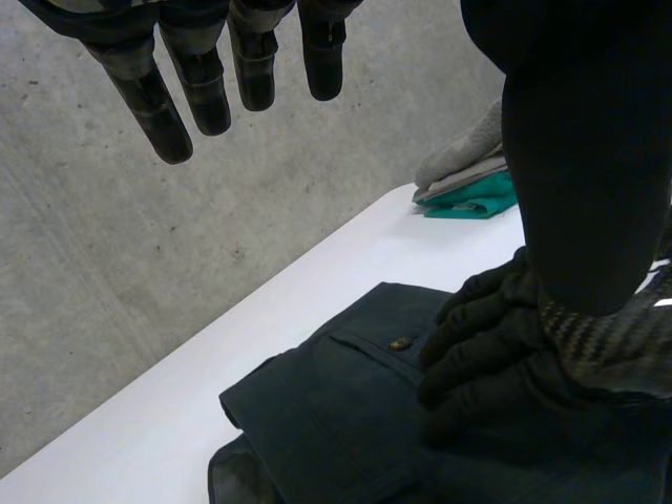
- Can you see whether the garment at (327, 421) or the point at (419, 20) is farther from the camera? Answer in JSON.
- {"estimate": "point at (419, 20)"}
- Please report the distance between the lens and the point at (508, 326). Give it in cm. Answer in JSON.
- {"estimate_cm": 19.7}
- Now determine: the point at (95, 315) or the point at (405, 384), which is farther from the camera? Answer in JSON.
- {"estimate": "point at (95, 315)"}
